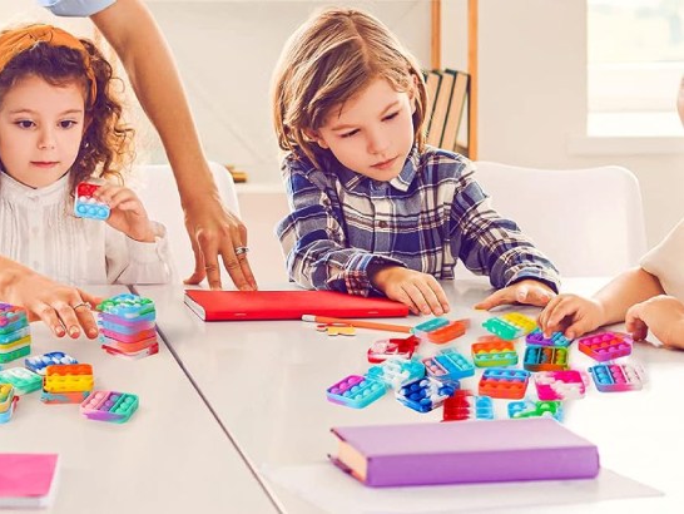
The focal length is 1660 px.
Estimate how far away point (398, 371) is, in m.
1.823
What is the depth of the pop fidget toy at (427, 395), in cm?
176.9
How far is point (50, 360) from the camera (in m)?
1.867
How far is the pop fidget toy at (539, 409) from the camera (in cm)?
171.9
